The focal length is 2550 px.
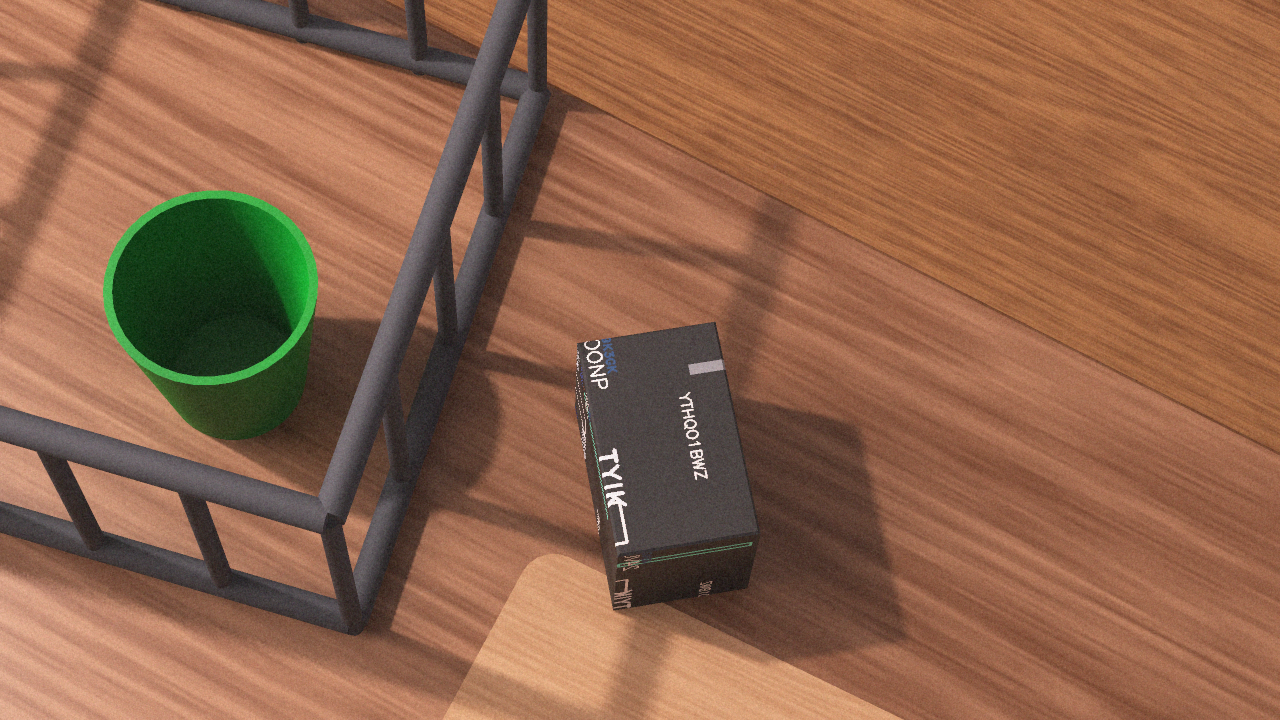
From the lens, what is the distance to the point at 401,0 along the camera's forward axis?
1807 mm

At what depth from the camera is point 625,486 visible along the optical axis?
32.91 inches

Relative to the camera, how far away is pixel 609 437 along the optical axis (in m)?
0.842

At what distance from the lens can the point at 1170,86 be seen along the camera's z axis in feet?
5.913

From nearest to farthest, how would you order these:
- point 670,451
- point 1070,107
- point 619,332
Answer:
1. point 670,451
2. point 619,332
3. point 1070,107

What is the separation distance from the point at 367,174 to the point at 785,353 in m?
0.168

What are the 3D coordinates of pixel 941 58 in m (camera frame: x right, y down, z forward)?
(0.213, -0.213, 1.805)

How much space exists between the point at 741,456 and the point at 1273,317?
0.981 metres

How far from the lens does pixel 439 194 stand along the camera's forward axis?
0.811 metres

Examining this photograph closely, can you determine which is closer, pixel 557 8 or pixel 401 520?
pixel 401 520

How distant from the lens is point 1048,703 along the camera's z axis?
0.876m

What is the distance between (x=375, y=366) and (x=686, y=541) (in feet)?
0.393

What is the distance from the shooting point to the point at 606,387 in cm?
84.9

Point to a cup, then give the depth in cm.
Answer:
[216, 309], 91.1 cm

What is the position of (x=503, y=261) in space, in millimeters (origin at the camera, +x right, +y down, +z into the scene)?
(-50, -36, 933)

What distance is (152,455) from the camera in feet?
2.541

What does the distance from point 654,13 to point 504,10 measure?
983 millimetres
